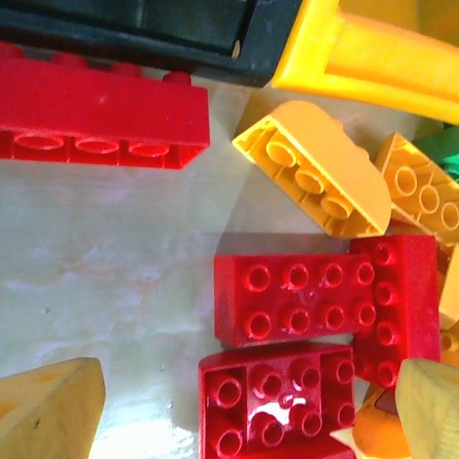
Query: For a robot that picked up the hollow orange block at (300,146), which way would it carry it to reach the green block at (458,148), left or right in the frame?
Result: Right
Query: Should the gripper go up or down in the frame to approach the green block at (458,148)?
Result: Up
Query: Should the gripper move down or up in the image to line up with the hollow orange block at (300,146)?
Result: Up
